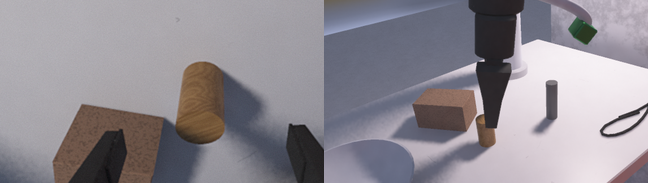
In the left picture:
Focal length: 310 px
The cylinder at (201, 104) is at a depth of 18.2 centimetres.
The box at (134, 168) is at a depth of 21.8 centimetres.
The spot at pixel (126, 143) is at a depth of 23.2 centimetres.
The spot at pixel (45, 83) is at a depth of 24.7 centimetres.
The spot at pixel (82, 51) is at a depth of 22.3 centimetres.
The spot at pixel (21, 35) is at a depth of 22.1 centimetres.
